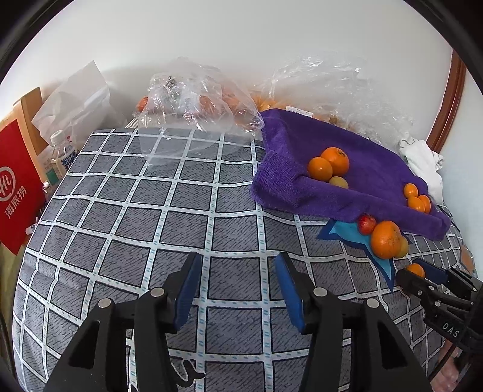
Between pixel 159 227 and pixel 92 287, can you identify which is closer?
pixel 92 287

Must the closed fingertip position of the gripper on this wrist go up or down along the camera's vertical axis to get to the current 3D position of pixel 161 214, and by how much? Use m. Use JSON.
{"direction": "up", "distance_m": 0.030}

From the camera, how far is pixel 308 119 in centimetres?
29.5

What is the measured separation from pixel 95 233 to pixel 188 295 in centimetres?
11.3

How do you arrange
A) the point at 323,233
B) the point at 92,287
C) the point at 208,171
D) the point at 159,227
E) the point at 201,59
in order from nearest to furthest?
1. the point at 92,287
2. the point at 159,227
3. the point at 323,233
4. the point at 208,171
5. the point at 201,59

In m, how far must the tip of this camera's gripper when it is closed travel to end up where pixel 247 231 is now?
0.029

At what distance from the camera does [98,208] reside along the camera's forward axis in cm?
14.6

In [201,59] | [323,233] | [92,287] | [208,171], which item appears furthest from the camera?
[201,59]

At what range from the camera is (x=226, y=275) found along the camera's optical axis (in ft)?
0.428

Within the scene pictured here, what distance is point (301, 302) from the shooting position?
0.227ft

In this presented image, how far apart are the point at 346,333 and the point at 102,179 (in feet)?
0.933

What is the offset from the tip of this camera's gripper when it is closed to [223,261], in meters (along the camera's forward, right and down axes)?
(0.008, -0.011, 0.005)

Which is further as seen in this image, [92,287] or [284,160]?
[284,160]

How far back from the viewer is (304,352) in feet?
0.307

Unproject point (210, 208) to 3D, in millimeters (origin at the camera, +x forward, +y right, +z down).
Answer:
(171, -26, -1)

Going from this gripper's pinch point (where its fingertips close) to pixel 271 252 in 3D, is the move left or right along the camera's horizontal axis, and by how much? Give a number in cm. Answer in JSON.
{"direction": "right", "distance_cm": 2.6}

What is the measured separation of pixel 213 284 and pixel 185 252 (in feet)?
0.110

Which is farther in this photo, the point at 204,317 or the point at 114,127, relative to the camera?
the point at 114,127

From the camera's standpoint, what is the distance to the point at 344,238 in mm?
170

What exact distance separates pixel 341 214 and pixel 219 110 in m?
0.222

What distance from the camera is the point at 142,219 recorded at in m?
0.149

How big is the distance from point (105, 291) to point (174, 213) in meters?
0.091

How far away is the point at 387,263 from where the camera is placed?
0.508 ft

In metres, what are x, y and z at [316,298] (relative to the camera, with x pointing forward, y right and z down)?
(0.070, 0.034, 0.039)

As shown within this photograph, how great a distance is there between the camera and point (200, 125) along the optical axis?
0.795ft

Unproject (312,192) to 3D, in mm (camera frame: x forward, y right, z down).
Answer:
(157, 66, -15)

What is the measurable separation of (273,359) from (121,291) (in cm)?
11.4
